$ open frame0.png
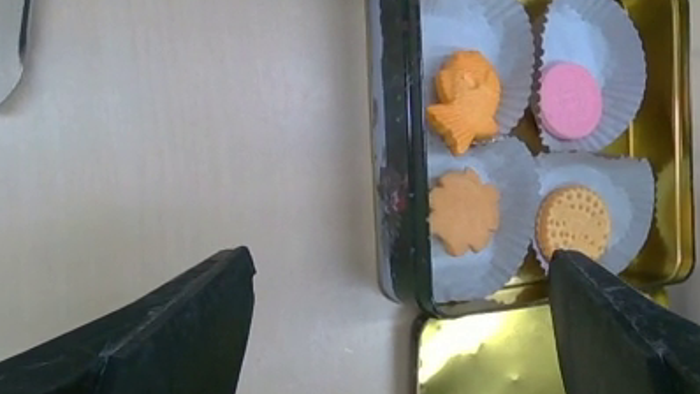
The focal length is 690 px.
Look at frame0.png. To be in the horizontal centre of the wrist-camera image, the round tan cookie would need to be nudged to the left.
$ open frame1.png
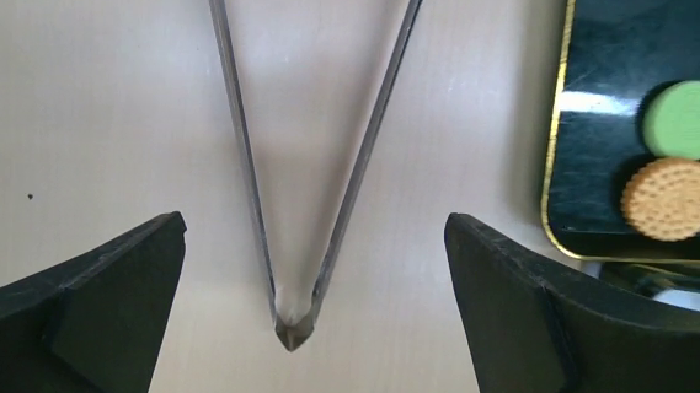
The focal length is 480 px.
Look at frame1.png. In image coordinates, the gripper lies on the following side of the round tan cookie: left.
